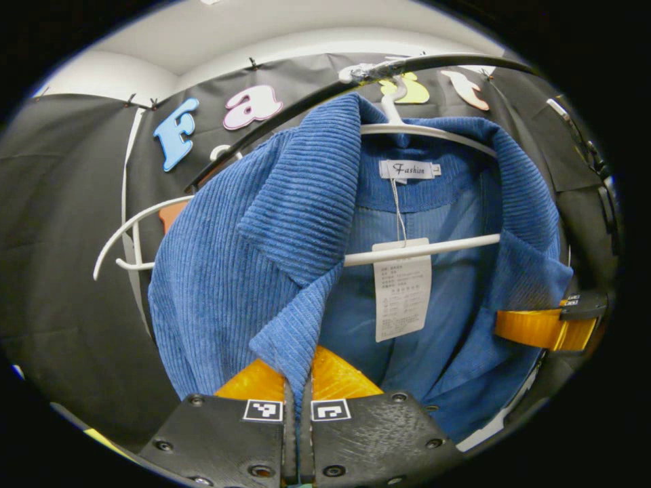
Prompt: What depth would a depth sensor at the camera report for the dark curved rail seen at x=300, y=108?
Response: The camera is 6.8 inches from the dark curved rail seen at x=300, y=108.

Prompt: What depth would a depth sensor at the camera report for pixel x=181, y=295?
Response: The camera is 4.0 inches from pixel x=181, y=295.

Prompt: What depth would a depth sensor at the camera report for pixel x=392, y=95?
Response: The camera is 4.7 inches from pixel x=392, y=95.

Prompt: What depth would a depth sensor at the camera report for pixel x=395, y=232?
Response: The camera is 4.9 inches from pixel x=395, y=232.

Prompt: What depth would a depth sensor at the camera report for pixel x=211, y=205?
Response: The camera is 4.1 inches from pixel x=211, y=205.

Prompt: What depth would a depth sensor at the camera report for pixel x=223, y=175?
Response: The camera is 4.2 inches from pixel x=223, y=175.

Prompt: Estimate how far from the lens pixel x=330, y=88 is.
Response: Depth: 5.6 inches.

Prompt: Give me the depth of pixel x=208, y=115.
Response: Maybe 22.2 inches.

